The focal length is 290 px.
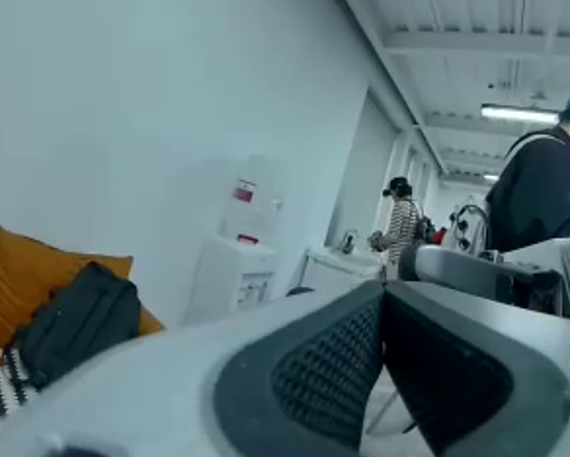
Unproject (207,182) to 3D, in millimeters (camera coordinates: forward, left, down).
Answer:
(1583, 404, -225)

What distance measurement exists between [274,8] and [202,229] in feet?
4.361

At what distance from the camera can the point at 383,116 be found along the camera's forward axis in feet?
11.312

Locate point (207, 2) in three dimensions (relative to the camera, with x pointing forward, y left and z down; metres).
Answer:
(1.196, 0.445, -1.036)

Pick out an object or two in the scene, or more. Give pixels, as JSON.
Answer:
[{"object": "backpack", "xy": [77, 321]}]

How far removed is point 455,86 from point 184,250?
3.095 m

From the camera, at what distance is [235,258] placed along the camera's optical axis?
148.4 centimetres

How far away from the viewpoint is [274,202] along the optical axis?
1563 millimetres

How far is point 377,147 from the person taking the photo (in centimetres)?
352.5

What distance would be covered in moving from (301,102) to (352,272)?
129.9 centimetres

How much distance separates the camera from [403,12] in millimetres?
1850

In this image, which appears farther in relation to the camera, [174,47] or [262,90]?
[262,90]

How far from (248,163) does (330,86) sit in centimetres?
106.6

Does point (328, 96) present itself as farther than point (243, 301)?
Yes

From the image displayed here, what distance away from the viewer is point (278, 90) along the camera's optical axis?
174.0cm

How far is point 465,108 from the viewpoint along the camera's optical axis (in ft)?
10.000

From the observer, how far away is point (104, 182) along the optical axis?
119.9 centimetres

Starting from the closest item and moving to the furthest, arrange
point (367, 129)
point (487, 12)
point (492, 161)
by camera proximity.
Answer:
point (487, 12)
point (367, 129)
point (492, 161)
